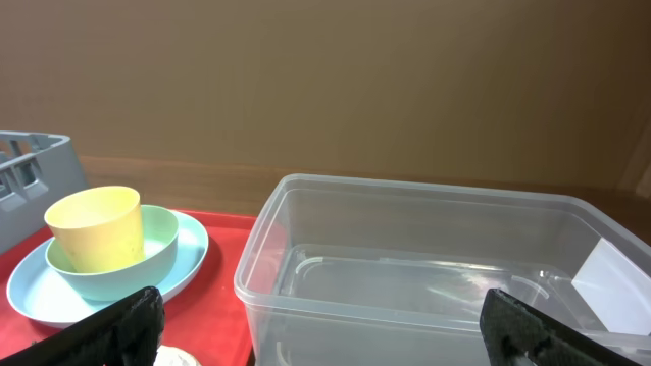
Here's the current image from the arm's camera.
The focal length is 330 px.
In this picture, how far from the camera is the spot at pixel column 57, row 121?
62.0 cm

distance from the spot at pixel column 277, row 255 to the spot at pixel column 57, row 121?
58.5 cm

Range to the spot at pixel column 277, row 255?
31.6 cm

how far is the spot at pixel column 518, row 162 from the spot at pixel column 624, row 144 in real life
16.1 cm

